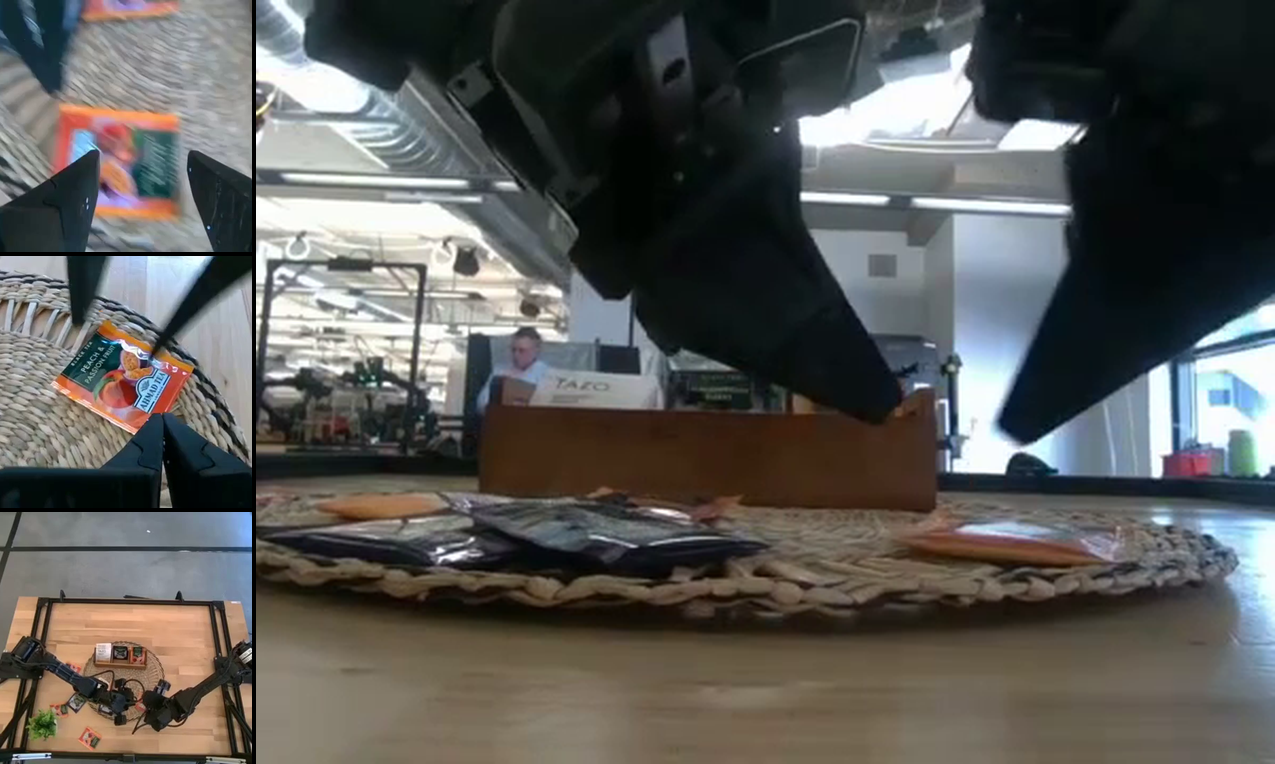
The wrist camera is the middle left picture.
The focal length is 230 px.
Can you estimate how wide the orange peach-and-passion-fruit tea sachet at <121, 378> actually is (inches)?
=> 3.1
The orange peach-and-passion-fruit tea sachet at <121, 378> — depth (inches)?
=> 6.4
